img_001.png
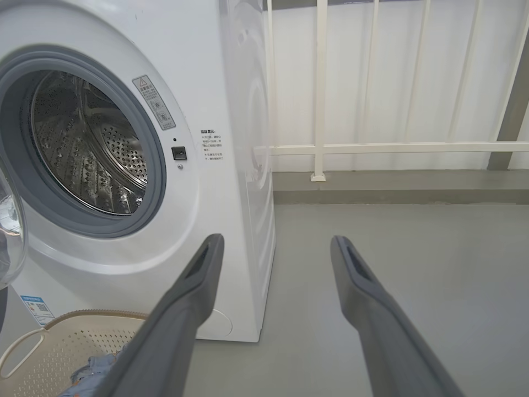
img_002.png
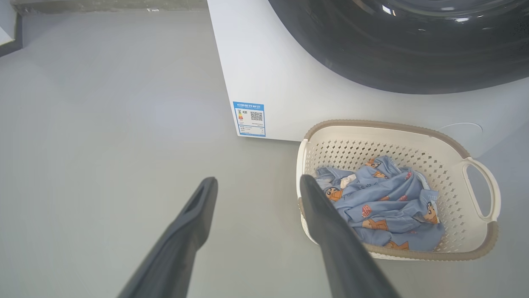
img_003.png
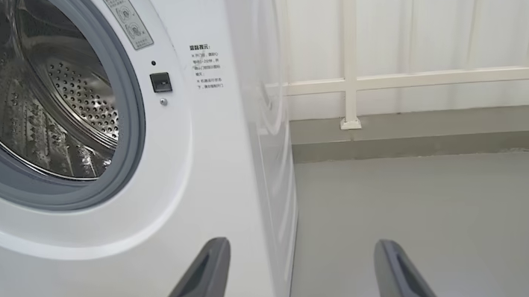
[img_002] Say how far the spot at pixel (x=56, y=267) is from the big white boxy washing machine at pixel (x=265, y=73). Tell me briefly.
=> Looks like 55.0 centimeters.
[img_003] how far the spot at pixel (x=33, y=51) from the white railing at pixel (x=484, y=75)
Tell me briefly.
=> Roughly 119.7 centimeters in a straight line.
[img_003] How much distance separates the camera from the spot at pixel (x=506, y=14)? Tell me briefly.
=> I'd say 110.8 centimeters.
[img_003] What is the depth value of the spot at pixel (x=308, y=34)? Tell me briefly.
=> Its depth is about 119.8 centimeters.
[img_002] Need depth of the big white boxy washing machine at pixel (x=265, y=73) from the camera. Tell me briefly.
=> It's roughly 36.5 centimeters from the lens.
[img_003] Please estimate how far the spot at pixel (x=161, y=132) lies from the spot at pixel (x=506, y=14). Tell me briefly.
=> Roughly 114.0 centimeters.
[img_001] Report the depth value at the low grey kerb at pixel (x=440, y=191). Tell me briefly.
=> Roughly 112.7 centimeters.
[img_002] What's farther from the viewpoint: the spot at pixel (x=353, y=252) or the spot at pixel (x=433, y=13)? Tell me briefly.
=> The farther one is the spot at pixel (x=433, y=13).
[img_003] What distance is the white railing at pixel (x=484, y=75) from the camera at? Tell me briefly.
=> The camera is 114.8 centimeters from the white railing at pixel (x=484, y=75).
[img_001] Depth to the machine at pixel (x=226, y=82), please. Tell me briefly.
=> Depth: 37.2 centimeters.
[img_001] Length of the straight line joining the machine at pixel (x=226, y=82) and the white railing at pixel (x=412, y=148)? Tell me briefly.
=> Around 106.0 centimeters, point to point.
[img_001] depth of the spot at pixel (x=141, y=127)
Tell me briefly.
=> Around 41.5 centimeters.
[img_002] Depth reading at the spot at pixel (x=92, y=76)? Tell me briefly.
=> About 71.7 centimeters.
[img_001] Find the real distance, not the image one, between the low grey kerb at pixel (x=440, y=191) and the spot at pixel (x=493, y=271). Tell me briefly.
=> Estimated: 43.4 centimeters.
